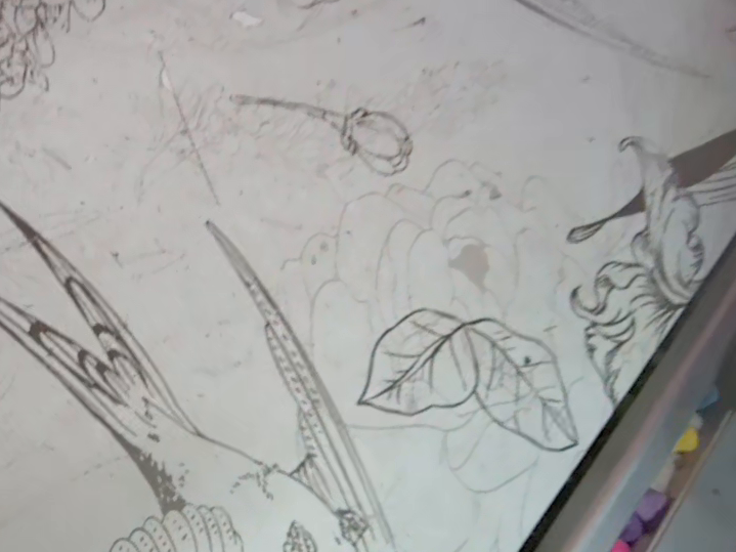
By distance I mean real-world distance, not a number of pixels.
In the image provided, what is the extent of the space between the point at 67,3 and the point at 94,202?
0.054 metres

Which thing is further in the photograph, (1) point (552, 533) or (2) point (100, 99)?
(1) point (552, 533)

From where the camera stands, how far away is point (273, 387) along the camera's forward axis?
0.172 meters

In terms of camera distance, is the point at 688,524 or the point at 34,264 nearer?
the point at 34,264

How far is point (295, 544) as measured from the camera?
0.160m

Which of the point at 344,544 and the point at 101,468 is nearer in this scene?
the point at 101,468

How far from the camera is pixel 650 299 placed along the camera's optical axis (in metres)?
0.252

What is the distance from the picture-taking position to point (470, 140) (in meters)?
0.237

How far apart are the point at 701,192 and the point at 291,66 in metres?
0.147

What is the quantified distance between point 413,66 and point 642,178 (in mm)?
85

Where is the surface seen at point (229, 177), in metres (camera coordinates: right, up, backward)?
(-0.037, 0.025, -0.186)

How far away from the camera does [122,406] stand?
0.148 metres

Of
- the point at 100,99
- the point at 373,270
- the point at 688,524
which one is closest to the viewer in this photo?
the point at 100,99

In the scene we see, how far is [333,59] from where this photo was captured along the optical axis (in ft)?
0.723

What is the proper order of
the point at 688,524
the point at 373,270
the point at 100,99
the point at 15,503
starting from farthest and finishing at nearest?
1. the point at 688,524
2. the point at 373,270
3. the point at 100,99
4. the point at 15,503

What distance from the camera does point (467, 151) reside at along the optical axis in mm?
235

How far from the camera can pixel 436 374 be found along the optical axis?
200mm

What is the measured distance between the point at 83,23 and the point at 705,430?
20.8cm

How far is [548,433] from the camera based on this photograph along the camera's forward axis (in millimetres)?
213

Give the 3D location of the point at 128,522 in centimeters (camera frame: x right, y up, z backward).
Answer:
(-5.0, -5.0, -14.0)

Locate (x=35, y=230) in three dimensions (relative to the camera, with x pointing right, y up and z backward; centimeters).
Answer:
(-7.7, 1.2, -15.1)

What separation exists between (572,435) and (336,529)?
79 millimetres
